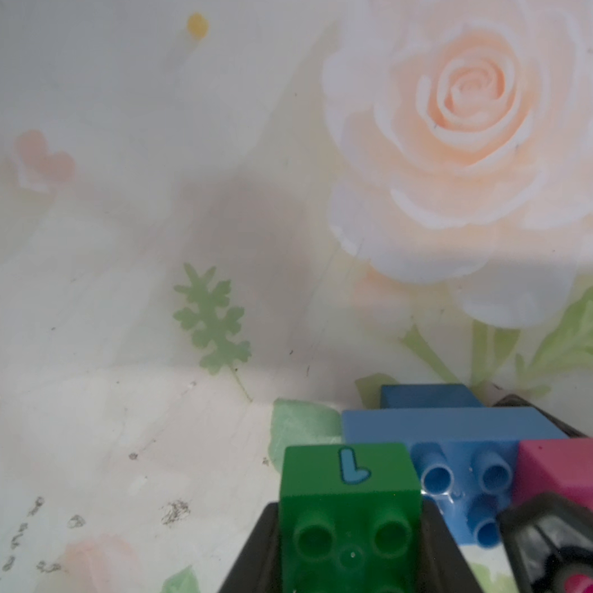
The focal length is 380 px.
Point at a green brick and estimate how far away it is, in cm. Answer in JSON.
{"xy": [351, 545], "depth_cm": 8.2}
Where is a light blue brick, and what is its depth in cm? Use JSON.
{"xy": [455, 430], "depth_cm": 11.4}
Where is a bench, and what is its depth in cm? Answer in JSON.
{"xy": [58, 278], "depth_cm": 12.6}
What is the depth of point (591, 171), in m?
0.141
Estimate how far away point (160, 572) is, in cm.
14.8
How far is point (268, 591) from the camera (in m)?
0.067
